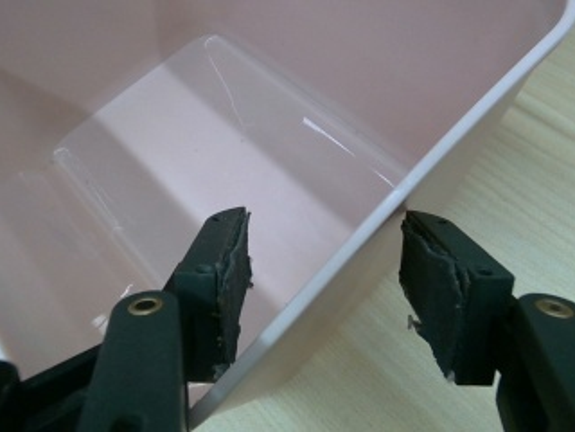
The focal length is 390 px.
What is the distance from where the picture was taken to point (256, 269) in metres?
0.205

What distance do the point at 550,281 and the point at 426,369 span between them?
0.075 m

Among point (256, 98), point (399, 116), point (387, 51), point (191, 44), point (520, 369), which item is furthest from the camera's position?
point (191, 44)

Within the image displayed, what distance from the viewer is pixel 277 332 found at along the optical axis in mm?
65

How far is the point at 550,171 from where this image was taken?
20.9 centimetres

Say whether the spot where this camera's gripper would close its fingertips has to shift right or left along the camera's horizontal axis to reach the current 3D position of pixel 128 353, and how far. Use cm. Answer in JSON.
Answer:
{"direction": "left", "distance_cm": 3.3}

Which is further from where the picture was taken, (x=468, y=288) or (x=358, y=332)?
(x=358, y=332)

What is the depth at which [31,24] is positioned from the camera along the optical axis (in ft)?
0.658

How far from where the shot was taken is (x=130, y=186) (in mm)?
235

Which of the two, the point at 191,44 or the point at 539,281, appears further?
the point at 191,44

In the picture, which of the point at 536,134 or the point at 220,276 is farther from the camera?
the point at 536,134

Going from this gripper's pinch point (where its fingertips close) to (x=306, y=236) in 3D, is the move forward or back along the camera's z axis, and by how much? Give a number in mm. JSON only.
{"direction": "forward", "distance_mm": 97}

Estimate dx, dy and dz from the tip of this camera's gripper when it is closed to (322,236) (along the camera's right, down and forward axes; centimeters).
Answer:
(0.9, 0.5, 9.6)

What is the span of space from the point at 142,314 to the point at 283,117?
192 mm

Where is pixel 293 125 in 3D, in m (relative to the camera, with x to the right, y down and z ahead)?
(0.004, -0.055, 0.237)

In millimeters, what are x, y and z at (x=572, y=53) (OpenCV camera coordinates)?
(176, -101, 238)

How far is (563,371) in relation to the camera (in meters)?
0.052

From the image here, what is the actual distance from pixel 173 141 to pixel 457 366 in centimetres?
21.3

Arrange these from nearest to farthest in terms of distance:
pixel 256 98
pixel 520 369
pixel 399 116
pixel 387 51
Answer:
pixel 520 369, pixel 387 51, pixel 399 116, pixel 256 98

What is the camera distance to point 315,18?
0.669ft

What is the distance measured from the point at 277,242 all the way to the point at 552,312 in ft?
0.505

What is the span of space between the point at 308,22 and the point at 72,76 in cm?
14.2

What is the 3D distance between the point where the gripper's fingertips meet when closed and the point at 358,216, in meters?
0.101

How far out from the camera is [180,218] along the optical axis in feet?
0.730

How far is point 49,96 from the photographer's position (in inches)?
8.97

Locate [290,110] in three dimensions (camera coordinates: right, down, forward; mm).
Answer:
(2, -65, 242)

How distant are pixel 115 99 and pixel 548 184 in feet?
0.879
